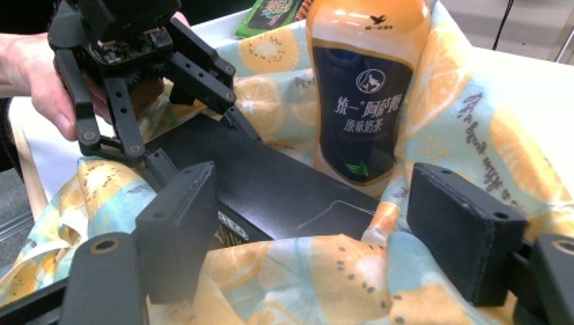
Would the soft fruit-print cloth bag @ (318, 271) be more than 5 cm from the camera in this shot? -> yes
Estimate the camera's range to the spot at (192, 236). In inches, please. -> approx. 2.8 in
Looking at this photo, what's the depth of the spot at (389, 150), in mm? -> approx. 174 mm
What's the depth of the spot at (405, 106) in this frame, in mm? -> approx. 153 mm
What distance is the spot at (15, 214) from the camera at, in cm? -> approx. 119.7 cm
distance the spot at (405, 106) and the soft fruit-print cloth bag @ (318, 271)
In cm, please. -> approx. 10.3 cm
